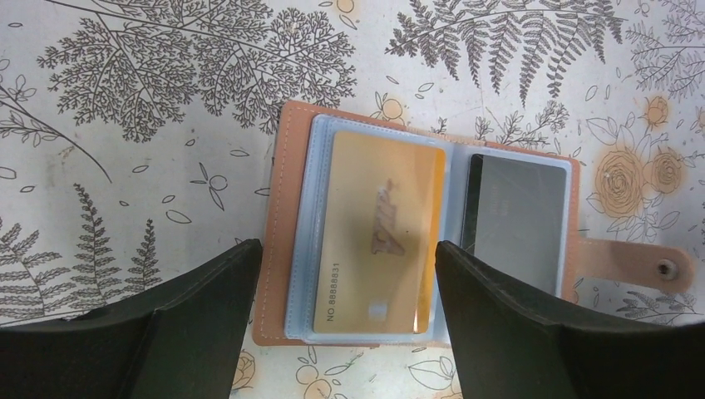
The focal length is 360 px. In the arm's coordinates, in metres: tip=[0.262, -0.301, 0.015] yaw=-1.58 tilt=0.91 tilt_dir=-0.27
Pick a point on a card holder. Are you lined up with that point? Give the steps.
Card holder: at (314, 125)
Spot straight below the gripper: (346, 246)
Offset right in the picture ≈ -0.012 m
Offset up in the picture ≈ 0.053 m
Picture right, in the arm's axes = (cos(yaw), sin(yaw)) = (cos(-1.58), sin(-1.58)) = (-0.009, -1.000)
Picture up, in the arm's axes = (-sin(yaw), cos(yaw)) = (1.000, -0.009)
Move = offset right * picture right + offset up * picture up = -0.012 * (-0.009, -1.000) + 0.053 * (1.000, -0.009) = (0.053, 0.012) m
New position = tip + move = (0.262, -0.301) + (0.053, 0.012) = (0.315, -0.289) m
Length of the move = sqrt(0.053^2 + 0.012^2) = 0.054 m
Lined up (within 0.02 m)? 0.054 >= 0.02, so no
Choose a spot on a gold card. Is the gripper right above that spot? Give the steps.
Gold card: at (385, 186)
Spot straight below the gripper: (346, 246)
Offset right in the picture ≈ 0.018 m
Offset up in the picture ≈ 0.026 m
Picture right, in the arm's axes = (cos(yaw), sin(yaw)) = (cos(-1.58), sin(-1.58)) = (-0.009, -1.000)
Picture up, in the arm's axes = (-sin(yaw), cos(yaw)) = (1.000, -0.009)
Move = offset right * picture right + offset up * picture up = 0.018 * (-0.009, -1.000) + 0.026 * (1.000, -0.009) = (0.026, -0.018) m
New position = tip + move = (0.262, -0.301) + (0.026, -0.018) = (0.288, -0.319) m
Length of the move = sqrt(0.026^2 + (-0.018)^2) = 0.032 m
Lined up (within 0.02 m)? 0.032 >= 0.02, so no
